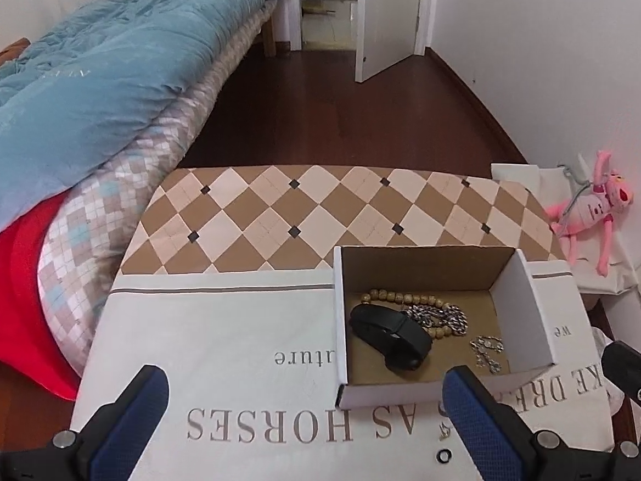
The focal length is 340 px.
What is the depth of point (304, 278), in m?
0.350
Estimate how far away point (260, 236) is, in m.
0.384
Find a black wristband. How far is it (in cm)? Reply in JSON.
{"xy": [403, 341], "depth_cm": 25.7}
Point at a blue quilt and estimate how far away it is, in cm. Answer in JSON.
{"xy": [49, 116], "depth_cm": 33.6}
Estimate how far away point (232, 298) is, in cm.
33.8
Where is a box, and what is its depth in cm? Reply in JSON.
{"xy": [488, 281], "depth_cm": 31.8}
